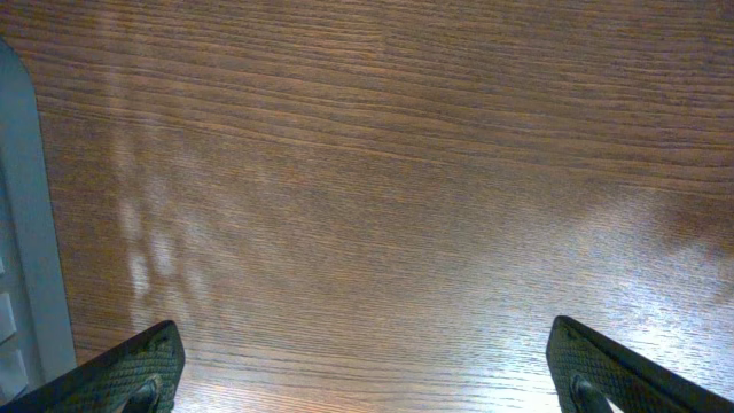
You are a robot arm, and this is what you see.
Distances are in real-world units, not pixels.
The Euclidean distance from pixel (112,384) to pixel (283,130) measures sixteen centimetres.
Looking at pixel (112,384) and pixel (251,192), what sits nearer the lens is pixel (112,384).
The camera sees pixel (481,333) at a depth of twenty-three centimetres.
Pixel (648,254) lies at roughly twenty-one centimetres from the camera.
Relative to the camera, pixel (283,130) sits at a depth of twenty-one centimetres.
